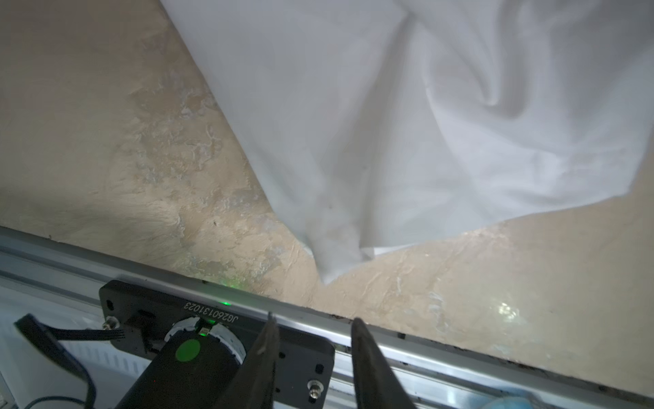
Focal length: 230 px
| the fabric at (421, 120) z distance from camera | 11 cm. |
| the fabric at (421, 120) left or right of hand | Right. |
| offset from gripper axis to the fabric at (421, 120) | 5 cm right / 7 cm up. |
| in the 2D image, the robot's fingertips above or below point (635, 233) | Below. |
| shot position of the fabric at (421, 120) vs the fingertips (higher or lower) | Higher. |
